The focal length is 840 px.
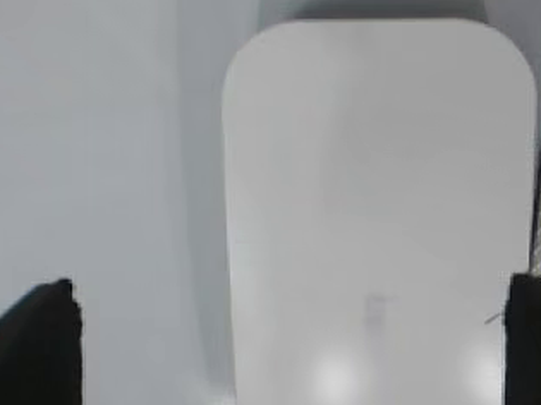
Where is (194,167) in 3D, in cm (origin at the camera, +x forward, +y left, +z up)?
(19.2, 1.7, 0.8)

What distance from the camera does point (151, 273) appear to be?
0.205 metres

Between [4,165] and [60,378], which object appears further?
[4,165]

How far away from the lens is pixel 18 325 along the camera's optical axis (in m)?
0.103

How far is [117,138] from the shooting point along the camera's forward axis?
0.192 meters

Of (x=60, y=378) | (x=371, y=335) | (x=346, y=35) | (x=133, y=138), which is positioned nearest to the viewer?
(x=60, y=378)

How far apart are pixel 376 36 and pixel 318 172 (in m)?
0.028

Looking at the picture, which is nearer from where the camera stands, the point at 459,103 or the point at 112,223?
the point at 459,103

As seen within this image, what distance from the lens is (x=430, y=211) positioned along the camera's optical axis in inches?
6.20

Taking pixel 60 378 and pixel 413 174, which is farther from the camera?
pixel 413 174

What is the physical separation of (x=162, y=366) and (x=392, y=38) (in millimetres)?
108

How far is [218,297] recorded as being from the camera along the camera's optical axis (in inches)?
8.03

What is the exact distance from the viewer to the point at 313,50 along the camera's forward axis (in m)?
0.152

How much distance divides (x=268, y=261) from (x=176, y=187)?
0.037 metres

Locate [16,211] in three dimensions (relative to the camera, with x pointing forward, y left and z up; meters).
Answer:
(0.204, 0.061, -0.002)

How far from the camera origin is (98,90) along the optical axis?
7.42 inches

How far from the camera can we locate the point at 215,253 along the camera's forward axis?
0.200 metres

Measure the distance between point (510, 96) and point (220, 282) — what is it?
0.281 feet

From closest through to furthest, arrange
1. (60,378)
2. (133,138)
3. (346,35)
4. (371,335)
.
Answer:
(60,378) < (346,35) < (371,335) < (133,138)

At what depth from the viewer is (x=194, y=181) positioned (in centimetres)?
19.3

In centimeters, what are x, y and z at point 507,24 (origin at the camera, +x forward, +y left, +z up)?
(17.0, -4.8, 3.6)

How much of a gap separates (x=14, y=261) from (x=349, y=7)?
10.3 centimetres

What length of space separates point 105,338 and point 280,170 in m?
0.079
